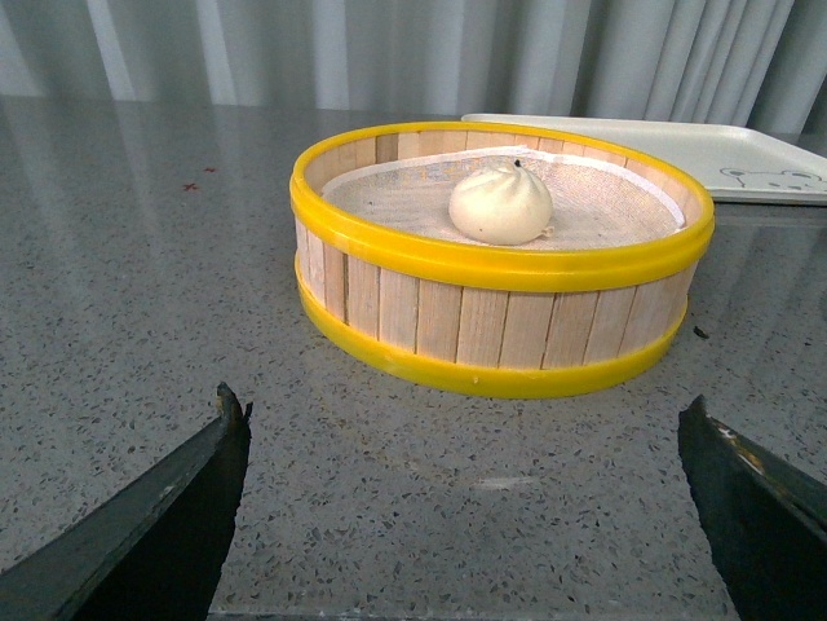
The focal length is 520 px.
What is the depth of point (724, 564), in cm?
8.7
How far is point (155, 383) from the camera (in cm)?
21.9
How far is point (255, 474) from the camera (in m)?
0.183
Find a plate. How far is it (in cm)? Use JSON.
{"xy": [742, 164], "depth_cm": 57.6}
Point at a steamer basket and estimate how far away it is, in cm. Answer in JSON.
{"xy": [472, 320], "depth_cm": 20.5}
